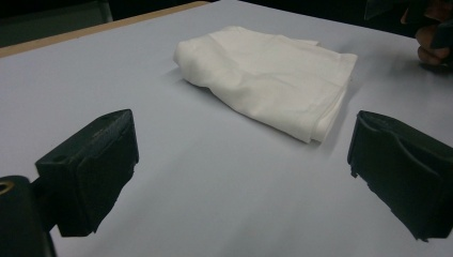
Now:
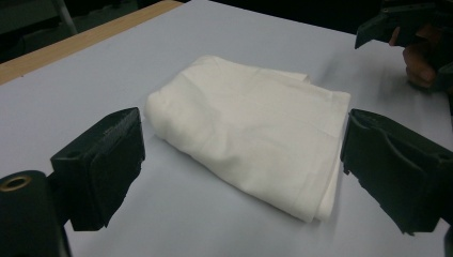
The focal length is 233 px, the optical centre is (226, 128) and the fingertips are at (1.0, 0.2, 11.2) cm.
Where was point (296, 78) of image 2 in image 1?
[308, 43]
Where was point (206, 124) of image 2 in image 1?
[225, 66]
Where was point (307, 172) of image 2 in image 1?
[309, 103]
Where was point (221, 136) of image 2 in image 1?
[237, 76]
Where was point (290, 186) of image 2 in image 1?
[293, 111]
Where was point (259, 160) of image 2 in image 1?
[268, 93]
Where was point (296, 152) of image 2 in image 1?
[301, 90]
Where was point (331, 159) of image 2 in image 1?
[333, 96]
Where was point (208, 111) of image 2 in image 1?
[227, 60]
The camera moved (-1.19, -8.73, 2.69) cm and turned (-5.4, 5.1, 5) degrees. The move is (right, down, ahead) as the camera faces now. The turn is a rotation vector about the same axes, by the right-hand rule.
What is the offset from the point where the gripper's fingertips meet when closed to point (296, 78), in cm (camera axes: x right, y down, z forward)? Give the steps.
Match in image 1: (308, 43)
Lens distortion: small
Corrected for the turn = (308, 43) rotated by (5.4, -5.1, -5) degrees = (279, 14)
Disparity in y = 14 - 78 = -64 px
Pixels from centre = 14 - 128 = -114 px
Depth = (focal length · move down - pixels from centre · move ahead) / disparity = (233 · (-8.73) - (-114) · 2.69) / (-64) = (-2034.09 - (-306.66)) / (-64) = -1727.43 / (-64) = 27.0 cm
Right of the camera = (x - centre x) · depth / focal length = (296 - 226) · 27.0 / 233 = 8.1 cm
Down from the camera = (y - centre y) · depth / focal length = (78 - 128) · 27.0 / 233 = -5.8 cm
Offset = (right, down, depth) - fingertips = (8.1, -5.8, 27.0) - (1.0, 0.2, 11.2) = (7.1, -6.0, 15.8) cm
Is that point where the fingertips would close? no
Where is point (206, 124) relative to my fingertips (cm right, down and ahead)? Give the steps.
Match in image 1: (225, 66)
Lens distortion: small
Corrected for the turn = (225, 66) rotated by (5.4, -5.1, -5) degrees = (197, 43)
Disparity in y = 43 - 124 = -81 px
Pixels from centre = 43 - 128 = -85 px
Depth = (focal length · move down - pixels from centre · move ahead) / disparity = (233 · (-8.73) - (-85) · 2.69) / (-81) = (-2034.09 - (-228.65)) / (-81) = -1805.44 / (-81) = 22.3 cm
Right of the camera = (x - centre x) · depth / focal length = (206 - 226) · 22.3 / 233 = -1.9 cm
Down from the camera = (y - centre y) · depth / focal length = (124 - 128) · 22.3 / 233 = -0.4 cm
Offset = (right, down, depth) - fingertips = (-1.9, -0.4, 22.3) - (1.0, 0.2, 11.2) = (-2.9, -0.6, 11.1) cm
Is that point where the fingertips would close? no
